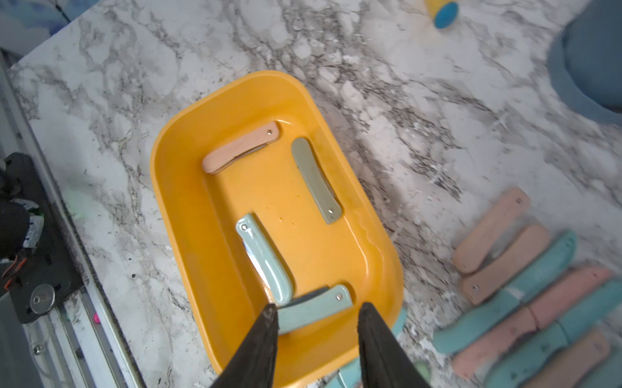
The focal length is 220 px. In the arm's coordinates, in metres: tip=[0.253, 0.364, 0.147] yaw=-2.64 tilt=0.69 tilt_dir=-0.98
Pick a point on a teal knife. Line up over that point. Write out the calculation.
Teal knife: pixel (323, 304)
Spot straight below the gripper: (323, 276)
Error right in the image ~ 0.000 m
Error up in the image ~ -0.024 m
Image right, in the arm's axes = (cos(yaw), sin(yaw)) = (cos(-2.64), sin(-2.64)) = (-0.877, -0.481)
Image up, in the arm's axes = (-sin(yaw), cos(yaw)) = (0.481, -0.877)
Move = error right * image right + error up * image up = 0.000 * (-0.877, -0.481) + (-0.024) * (0.481, -0.877) = (-0.012, 0.021) m
Target = tip + move = (0.253, 0.364) + (-0.012, 0.021) = (0.241, 0.385) m
Distance to move = sqrt((-0.012)**2 + 0.021**2) = 0.024 m
Lined up to begin with (within 0.02 m)? 0.024 >= 0.02, so no
